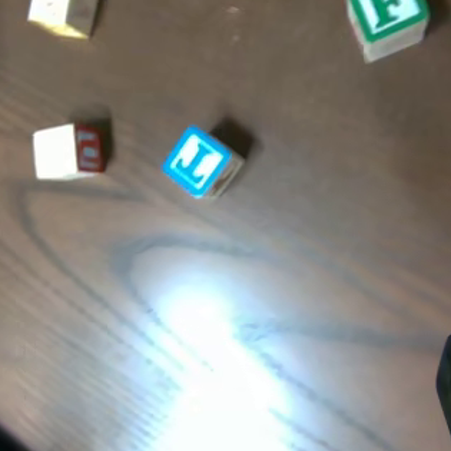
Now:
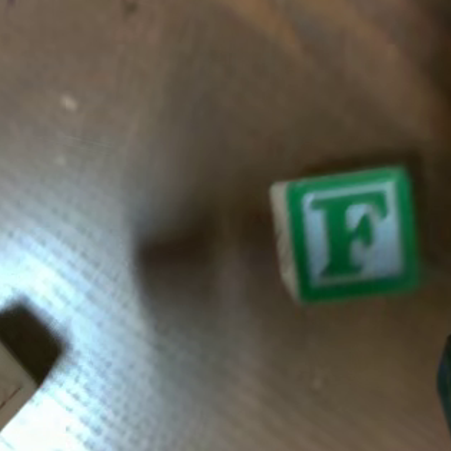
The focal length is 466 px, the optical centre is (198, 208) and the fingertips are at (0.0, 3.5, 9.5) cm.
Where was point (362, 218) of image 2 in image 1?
out of view
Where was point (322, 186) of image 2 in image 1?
out of view
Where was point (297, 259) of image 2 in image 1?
[361, 24]
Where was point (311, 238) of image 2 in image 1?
[366, 11]
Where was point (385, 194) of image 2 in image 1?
out of view
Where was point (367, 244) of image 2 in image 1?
[396, 5]
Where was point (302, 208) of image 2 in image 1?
out of view
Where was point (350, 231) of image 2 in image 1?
[385, 2]
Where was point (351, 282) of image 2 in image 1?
[392, 25]
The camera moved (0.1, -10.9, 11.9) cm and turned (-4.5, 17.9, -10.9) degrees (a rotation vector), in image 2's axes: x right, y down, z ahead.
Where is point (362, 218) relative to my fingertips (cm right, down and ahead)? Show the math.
In image 1: out of view, so can't triangulate
Depth by eye ≈ 11.2 cm
Right of the camera = (x - centre x) · depth / focal length = (362 - 198) · 11.2 / 466 = 3.9 cm
Down from the camera = (y - centre y) · depth / focal length = (218 - 208) · 11.2 / 466 = 0.2 cm
From the fingertips = (right, down, depth) - fingertips = (3.9, 0.2, 11.2) - (0.0, 3.5, 9.5) = (3.9, -3.3, 1.7) cm
Between the fingers? no
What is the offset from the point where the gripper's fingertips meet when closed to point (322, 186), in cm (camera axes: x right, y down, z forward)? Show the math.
In image 1: out of view, so can't triangulate
Depth by eye ≈ 11.2 cm
Right of the camera = (x - centre x) · depth / focal length = (322 - 198) · 11.2 / 466 = 3.0 cm
Down from the camera = (y - centre y) · depth / focal length = (186 - 208) · 11.2 / 466 = -0.5 cm
From the fingertips = (right, down, depth) - fingertips = (3.0, -0.5, 11.2) - (0.0, 3.5, 9.5) = (3.0, -4.0, 1.7) cm
Between the fingers? no
